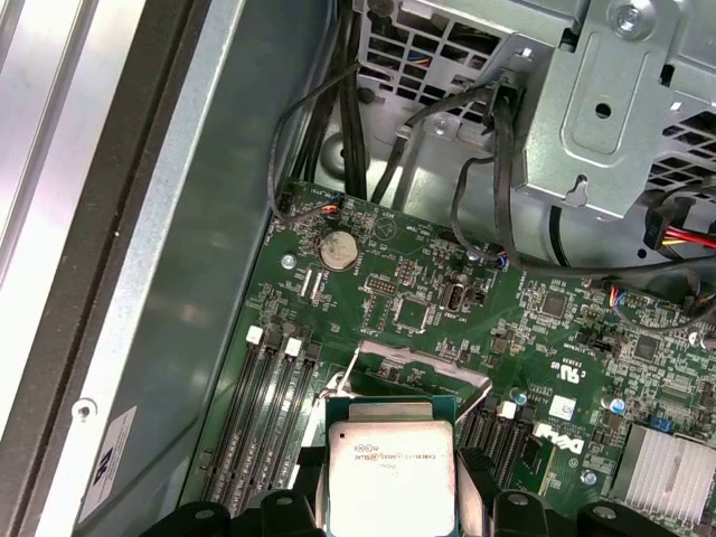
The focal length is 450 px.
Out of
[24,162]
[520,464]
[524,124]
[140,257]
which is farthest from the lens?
[24,162]

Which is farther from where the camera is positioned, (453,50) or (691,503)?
(691,503)

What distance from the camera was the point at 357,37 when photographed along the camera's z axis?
0.751ft

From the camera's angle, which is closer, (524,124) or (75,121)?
(524,124)

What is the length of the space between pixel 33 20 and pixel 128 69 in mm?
245

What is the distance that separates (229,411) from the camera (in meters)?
0.235

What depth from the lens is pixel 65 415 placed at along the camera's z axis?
0.290 ft

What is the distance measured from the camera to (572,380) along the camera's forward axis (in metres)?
0.245

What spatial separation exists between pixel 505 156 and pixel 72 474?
164mm

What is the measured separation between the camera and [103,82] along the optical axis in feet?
0.842

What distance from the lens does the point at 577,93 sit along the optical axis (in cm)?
16.0

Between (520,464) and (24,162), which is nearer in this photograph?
(520,464)

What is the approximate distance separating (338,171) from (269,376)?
0.394 feet

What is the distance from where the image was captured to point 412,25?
0.178 m

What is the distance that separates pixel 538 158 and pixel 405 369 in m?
0.130

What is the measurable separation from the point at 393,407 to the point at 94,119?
9.31 inches

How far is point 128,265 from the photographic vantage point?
8.9 cm

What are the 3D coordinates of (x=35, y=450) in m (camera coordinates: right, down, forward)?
(-0.064, 0.035, 0.087)

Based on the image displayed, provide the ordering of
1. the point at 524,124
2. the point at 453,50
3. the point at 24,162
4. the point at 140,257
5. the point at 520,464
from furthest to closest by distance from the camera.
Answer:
the point at 24,162 > the point at 520,464 > the point at 453,50 > the point at 524,124 > the point at 140,257

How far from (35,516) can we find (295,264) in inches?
6.41

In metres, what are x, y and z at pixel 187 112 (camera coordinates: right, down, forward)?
(-0.034, -0.033, 0.090)

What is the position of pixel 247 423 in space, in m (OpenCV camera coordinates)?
(-0.058, 0.079, 0.236)

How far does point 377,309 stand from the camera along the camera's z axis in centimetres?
24.0
